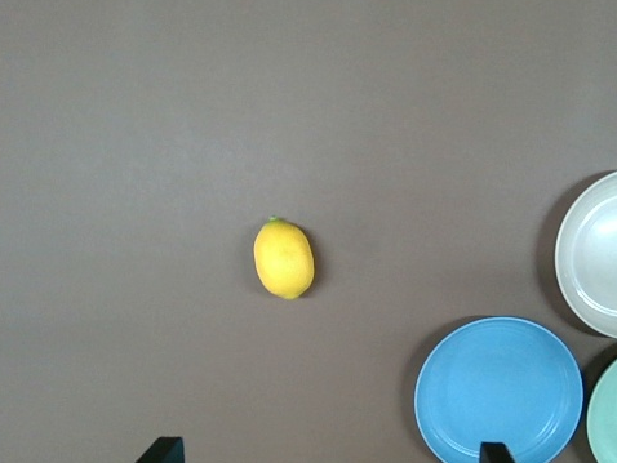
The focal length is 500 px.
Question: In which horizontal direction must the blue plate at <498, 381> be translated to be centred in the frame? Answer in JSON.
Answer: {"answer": "left"}

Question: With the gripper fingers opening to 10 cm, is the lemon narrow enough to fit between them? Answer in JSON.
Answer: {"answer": true}

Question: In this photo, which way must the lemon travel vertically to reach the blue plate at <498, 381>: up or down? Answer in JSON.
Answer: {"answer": "down"}

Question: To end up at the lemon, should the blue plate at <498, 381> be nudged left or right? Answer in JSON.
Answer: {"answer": "left"}

